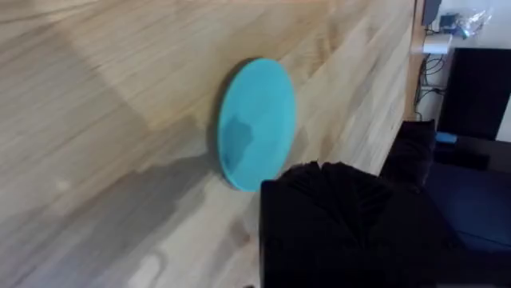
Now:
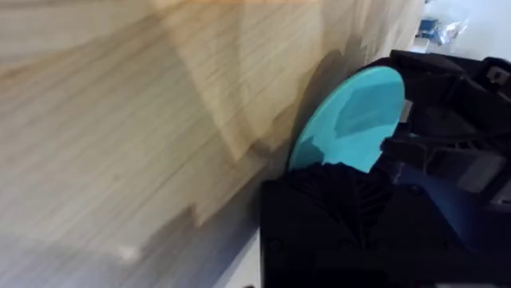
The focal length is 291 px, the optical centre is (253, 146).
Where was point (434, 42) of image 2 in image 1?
[457, 37]
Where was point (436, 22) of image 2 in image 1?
[456, 15]
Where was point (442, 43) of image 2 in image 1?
[467, 36]
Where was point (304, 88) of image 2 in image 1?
[221, 81]
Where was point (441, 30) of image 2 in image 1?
[463, 23]
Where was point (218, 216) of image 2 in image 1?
[135, 178]
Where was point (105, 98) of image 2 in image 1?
[0, 81]
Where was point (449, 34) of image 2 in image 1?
[473, 25]
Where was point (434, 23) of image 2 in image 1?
[455, 17]
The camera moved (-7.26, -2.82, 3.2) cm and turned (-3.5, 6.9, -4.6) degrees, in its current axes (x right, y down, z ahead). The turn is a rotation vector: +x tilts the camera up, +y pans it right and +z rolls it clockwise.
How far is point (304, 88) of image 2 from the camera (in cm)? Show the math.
Match in image 1: (221, 81)
Lens distortion: small
With the camera's turn undone = (221, 81) rotated by (3.5, -6.9, 4.6) degrees = (190, 57)
Disparity in x = 190 - 304 = -114 px
Pixels from centre = 190 - 253 = -63 px
Depth = (focal length · move right - pixels from centre · move ahead) / disparity = (291 · (-7.26) - (-63) · 3.2) / (-114) = (-2112.66 - (-201.6)) / (-114) = -1911.06 / (-114) = 16.8 cm
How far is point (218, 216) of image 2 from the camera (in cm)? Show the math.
Match in image 1: (135, 178)
Lens distortion: small
With the camera's turn undone = (135, 178) rotated by (3.5, -6.9, 4.6) degrees = (91, 150)
Disparity in x = 91 - 218 = -127 px
Pixels from centre = 91 - 253 = -162 px
Depth = (focal length · move right - pixels from centre · move ahead) / disparity = (291 · (-7.26) - (-162) · 3.2) / (-127) = (-2112.66 - (-518.4)) / (-127) = -1594.26 / (-127) = 12.6 cm
